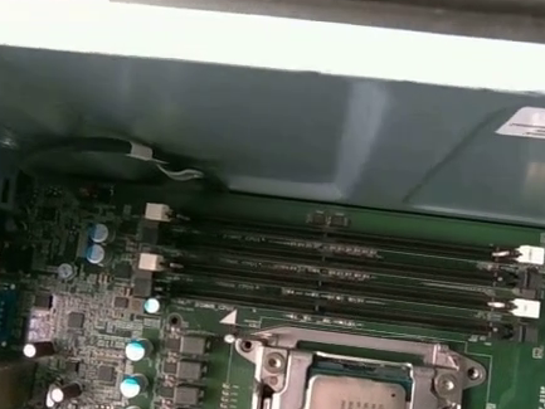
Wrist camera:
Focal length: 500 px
Question: What distance is pixel (443, 355) from the camera at? In cm, please.
Answer: 19.6

Question: Give me the depth of pixel (395, 32). In cm, please.
Answer: 6.5

Question: What's the camera's distance to pixel (457, 298)? In cm, please.
Answer: 19.9

Question: Camera distance of pixel (481, 347)? In cm, please.
Answer: 19.8

Question: What's the straight distance from pixel (198, 139) over to pixel (263, 320)? In cm, please.
Answer: 8.7

Question: Estimate how far from the lens pixel (198, 139) is. In cm, please.
Answer: 15.8

